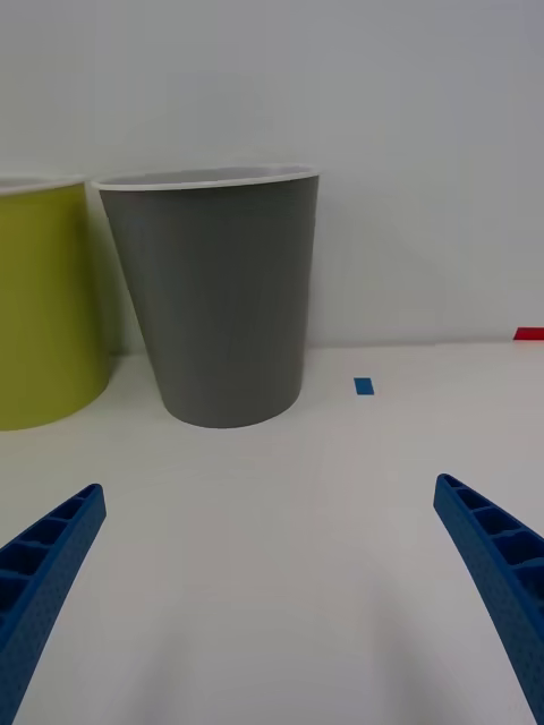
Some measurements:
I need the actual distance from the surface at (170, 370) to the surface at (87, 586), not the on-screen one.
19.6 cm
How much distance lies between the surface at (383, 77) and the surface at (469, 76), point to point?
8.8 cm
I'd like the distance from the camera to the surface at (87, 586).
28.8 cm
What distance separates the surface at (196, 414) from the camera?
43.8 cm
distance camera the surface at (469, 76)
45.2 cm
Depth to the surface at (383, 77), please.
45.5 cm
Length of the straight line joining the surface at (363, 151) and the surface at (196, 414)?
33.7 cm
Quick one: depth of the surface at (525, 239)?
53.0 cm
